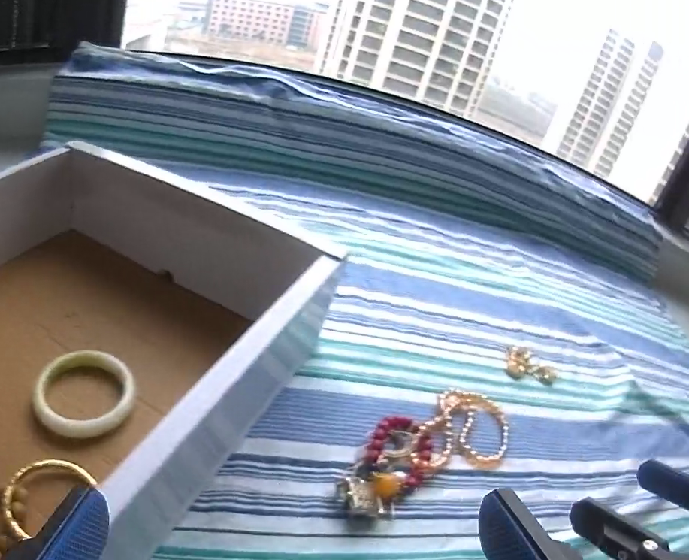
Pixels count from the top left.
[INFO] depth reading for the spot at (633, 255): 88.0 centimetres
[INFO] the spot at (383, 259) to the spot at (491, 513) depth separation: 48.1 centimetres
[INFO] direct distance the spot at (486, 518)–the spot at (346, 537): 20.7 centimetres
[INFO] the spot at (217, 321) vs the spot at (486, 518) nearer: the spot at (486, 518)
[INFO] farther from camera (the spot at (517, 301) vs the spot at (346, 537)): the spot at (517, 301)
